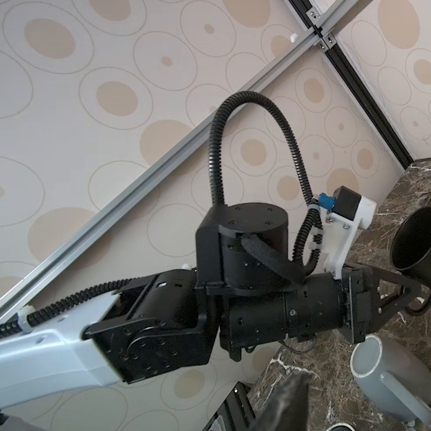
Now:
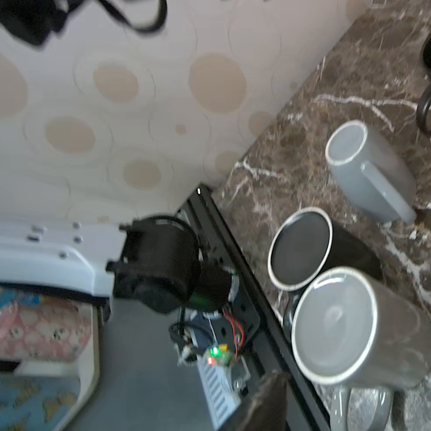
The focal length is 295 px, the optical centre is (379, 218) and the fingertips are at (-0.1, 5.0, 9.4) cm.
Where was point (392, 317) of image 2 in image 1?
out of view
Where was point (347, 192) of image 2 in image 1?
[370, 397]
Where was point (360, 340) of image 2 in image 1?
out of view
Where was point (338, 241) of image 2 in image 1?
out of view
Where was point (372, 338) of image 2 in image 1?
out of view
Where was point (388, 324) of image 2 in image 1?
out of view
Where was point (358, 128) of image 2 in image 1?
[374, 340]
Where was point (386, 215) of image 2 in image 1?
[407, 416]
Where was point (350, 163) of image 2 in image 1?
[371, 375]
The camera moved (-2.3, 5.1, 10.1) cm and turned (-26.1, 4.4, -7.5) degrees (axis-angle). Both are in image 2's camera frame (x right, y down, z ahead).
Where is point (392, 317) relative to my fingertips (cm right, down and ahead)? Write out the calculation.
Same point in image 1: out of view, so can't triangulate
Depth by eye ≈ 21.3 cm
Right of the camera ≈ 0.9 cm
Down from the camera ≈ 6.7 cm
From the fingertips = (right, down, depth) - fingertips = (0.9, 6.7, 21.3) - (-0.1, 5.0, 9.4) = (1.0, 1.7, 11.9) cm
Between the fingers? no
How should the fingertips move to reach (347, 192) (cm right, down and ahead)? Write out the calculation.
Same point in image 1: (370, 397)
Lens distortion: small, but non-square pixels can throw off triangulation
Depth by eye ≈ 32.6 cm
Right of the camera ≈ -3.6 cm
Down from the camera ≈ -2.7 cm
From the fingertips = (right, down, depth) - fingertips = (-3.6, -2.7, 32.6) - (-0.1, 5.0, 9.4) = (-3.5, -7.7, 23.2) cm
Between the fingers? no
